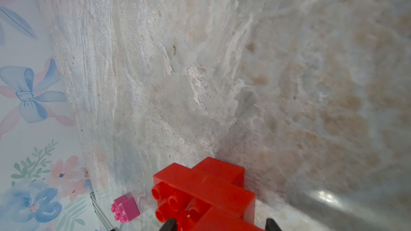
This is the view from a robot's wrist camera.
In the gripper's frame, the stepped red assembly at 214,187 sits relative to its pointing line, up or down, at 0.7 inches up.
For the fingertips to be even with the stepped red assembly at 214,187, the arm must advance 0.4 inches.
